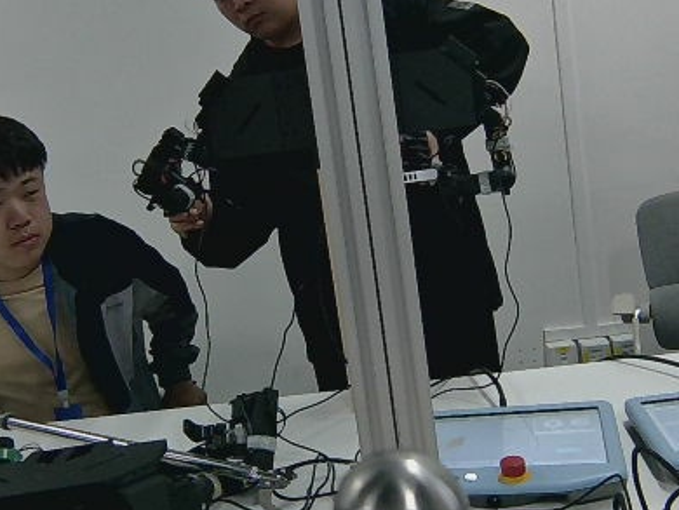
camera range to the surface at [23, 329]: 1.45 metres
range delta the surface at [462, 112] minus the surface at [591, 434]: 0.19 metres
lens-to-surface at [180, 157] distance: 1.32 metres
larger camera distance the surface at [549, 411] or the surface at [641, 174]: the surface at [641, 174]
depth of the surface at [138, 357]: 1.56 metres
